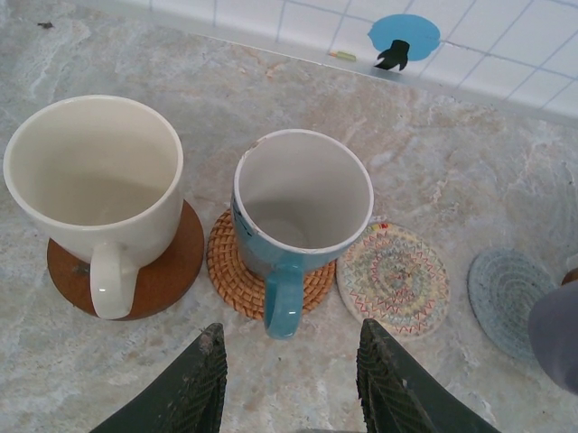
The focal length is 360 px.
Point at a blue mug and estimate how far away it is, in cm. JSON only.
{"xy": [302, 194], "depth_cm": 26.3}
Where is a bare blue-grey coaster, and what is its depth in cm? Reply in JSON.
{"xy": [510, 293], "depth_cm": 32.9}
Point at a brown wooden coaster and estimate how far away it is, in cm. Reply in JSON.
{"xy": [172, 271], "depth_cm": 26.2}
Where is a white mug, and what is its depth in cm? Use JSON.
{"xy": [90, 181], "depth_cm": 23.1}
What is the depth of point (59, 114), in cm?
18.5
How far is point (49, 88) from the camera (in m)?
0.321
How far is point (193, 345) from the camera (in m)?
0.078
